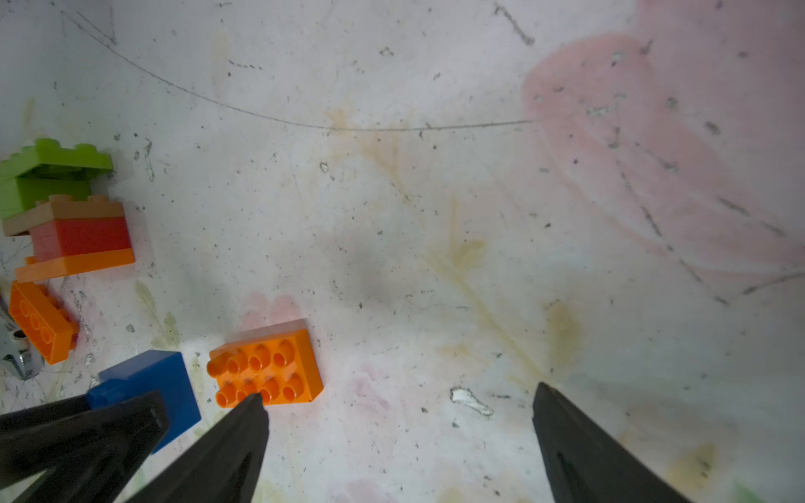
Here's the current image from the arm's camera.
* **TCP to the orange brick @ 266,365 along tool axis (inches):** 1.5
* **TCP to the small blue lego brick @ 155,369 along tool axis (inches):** 0.8
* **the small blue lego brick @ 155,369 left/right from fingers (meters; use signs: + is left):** 0.103
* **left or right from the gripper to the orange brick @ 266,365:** left
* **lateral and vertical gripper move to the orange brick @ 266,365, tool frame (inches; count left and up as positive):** (2.7, -1.0)
